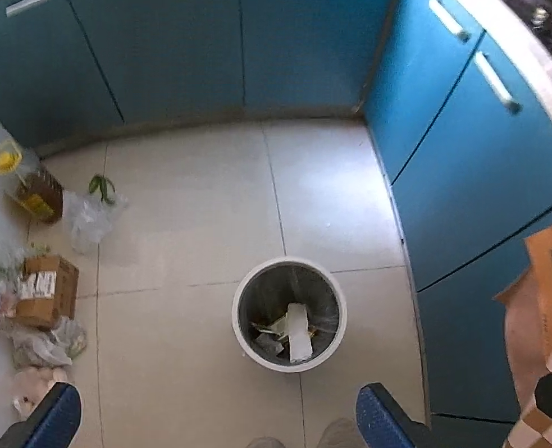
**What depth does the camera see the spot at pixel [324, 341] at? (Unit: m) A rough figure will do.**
0.69

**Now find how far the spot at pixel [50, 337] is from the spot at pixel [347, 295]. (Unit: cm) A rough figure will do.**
81

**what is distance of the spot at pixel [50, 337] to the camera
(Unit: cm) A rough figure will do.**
71

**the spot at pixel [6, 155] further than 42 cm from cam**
Yes.

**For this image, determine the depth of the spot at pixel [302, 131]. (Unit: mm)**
1141

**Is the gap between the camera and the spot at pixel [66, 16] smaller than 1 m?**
Yes.

